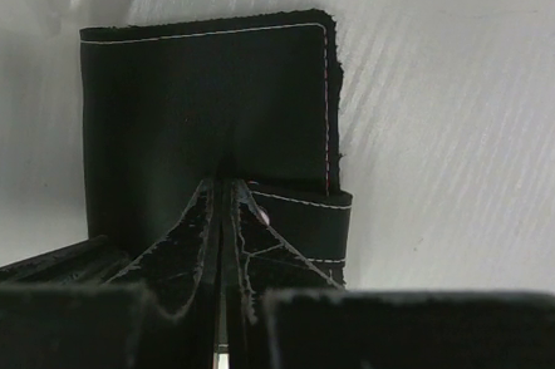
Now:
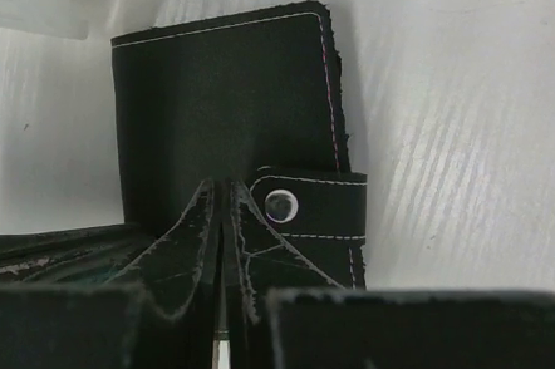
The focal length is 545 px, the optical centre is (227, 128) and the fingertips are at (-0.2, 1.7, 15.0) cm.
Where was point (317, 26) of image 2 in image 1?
[321, 39]
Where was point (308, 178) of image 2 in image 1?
[294, 198]
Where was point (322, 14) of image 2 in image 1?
[327, 25]
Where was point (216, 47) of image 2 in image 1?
[206, 54]
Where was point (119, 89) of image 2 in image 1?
[88, 91]
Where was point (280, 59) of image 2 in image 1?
[277, 72]
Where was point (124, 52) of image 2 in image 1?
[97, 50]
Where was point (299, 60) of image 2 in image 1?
[297, 75]
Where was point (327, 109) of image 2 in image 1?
[322, 128]
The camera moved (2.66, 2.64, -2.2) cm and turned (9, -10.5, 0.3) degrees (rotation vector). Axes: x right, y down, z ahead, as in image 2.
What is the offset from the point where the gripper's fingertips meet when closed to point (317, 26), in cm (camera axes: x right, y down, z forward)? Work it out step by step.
Match in image 1: (321, 39)
Lens distortion: small
Without the rotation = (321, 39) rotated by (-9, 10.5, -0.3) degrees = (426, 123)
Disparity in x = 426 - 317 = 109 px
Pixels from centre = 426 - 227 = 199 px
Depth = (focal length * move right - pixels from centre * move ahead) / disparity = (545 * 2.66 - 199 * (-2.2)) / 109 = (1449.7 - (-437.8)) / 109 = 1887.5 / 109 = 17.3 cm
Right of the camera = (x - centre x) * depth / focal length = (317 - 227) * 17.3 / 545 = 2.9 cm
Down from the camera = (y - centre y) * depth / focal length = (26 - 128) * 17.3 / 545 = -3.2 cm
From the fingertips = (right, down, depth) - fingertips = (2.9, -3.2, 17.3) - (-0.2, 1.7, 15.0) = (3.1, -4.9, 2.3) cm
Between the fingers? no
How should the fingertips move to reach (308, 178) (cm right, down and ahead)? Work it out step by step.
Match in image 1: (294, 198)
Lens distortion: small
Without the rotation = (294, 198) rotated by (-9, 10.5, -0.3) degrees = (404, 292)
Disparity in y = 292 - 178 = 114 px
Pixels from centre = 292 - 128 = 164 px
Depth = (focal length * move down - pixels from centre * move ahead) / disparity = (545 * 2.64 - 164 * (-2.2)) / 114 = (1438.8 - (-360.8)) / 114 = 1799.6 / 114 = 15.8 cm
Right of the camera = (x - centre x) * depth / focal length = (308 - 227) * 15.8 / 545 = 2.3 cm
Down from the camera = (y - centre y) * depth / focal length = (178 - 128) * 15.8 / 545 = 1.4 cm
From the fingertips = (right, down, depth) - fingertips = (2.3, 1.4, 15.8) - (-0.2, 1.7, 15.0) = (2.5, -0.3, 0.8) cm
Between the fingers? maybe
